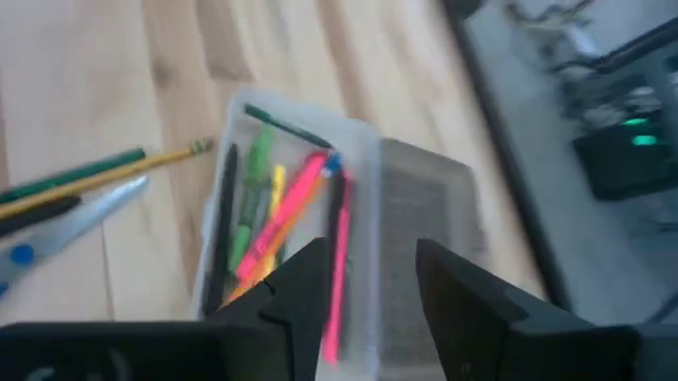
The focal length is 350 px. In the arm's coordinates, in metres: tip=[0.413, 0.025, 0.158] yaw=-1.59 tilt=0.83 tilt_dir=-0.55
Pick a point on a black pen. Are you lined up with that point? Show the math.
Black pen: at (219, 255)
Where the gripper would land if lowered straight down: (239, 283)
Gap right in the image ≈ -0.018 m
Gap up in the image ≈ 0.018 m
Image right, in the arm's axes = (cos(yaw), sin(yaw)) = (cos(-1.59), sin(-1.59)) = (-0.019, -1.000)
Image up, in the arm's axes = (-sin(yaw), cos(yaw)) = (1.000, -0.019)
Move = gap right * image right + gap up * image up = -0.018 * (-0.019, -1.000) + 0.018 * (1.000, -0.019) = (0.018, 0.018) m
Goal = tip + move = (0.413, 0.025) + (0.018, 0.018) = (0.431, 0.043) m
Distance to move = sqrt(0.018^2 + 0.018^2) = 0.025 m
Lined up (within 0.02 m)? 0.025 >= 0.02, so no
